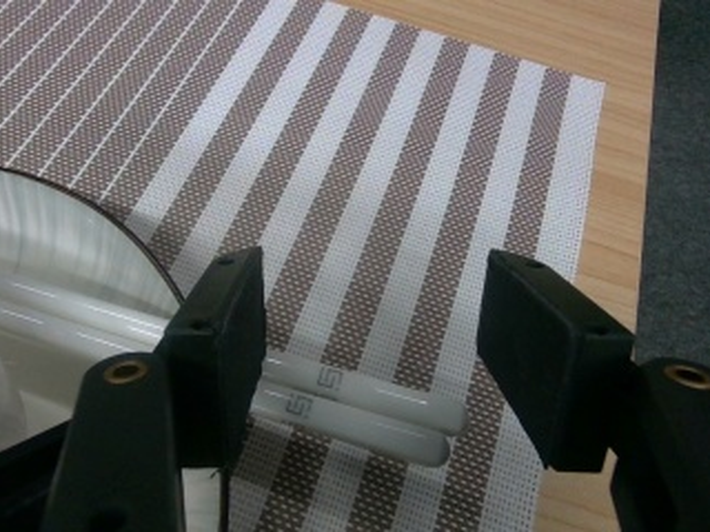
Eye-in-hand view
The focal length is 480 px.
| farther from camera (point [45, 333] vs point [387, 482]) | Point [387, 482] |
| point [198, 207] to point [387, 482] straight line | 4.2 inches |
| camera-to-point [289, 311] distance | 6.0 inches |
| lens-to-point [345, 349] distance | 5.9 inches |
